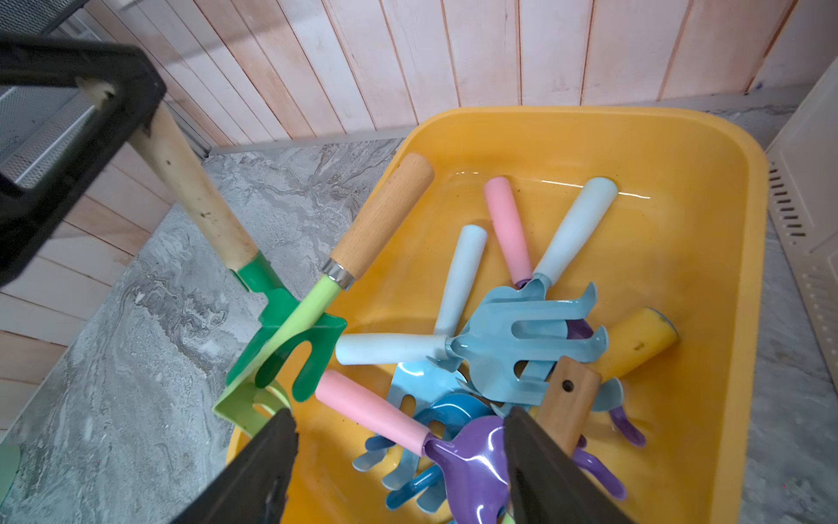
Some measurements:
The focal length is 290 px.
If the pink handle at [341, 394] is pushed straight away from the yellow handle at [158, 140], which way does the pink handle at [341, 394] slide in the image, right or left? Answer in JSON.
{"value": "right"}
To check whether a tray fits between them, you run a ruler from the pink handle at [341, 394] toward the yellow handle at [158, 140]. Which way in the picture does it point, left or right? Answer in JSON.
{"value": "left"}
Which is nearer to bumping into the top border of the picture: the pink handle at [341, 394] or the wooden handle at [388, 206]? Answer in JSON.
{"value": "the wooden handle"}
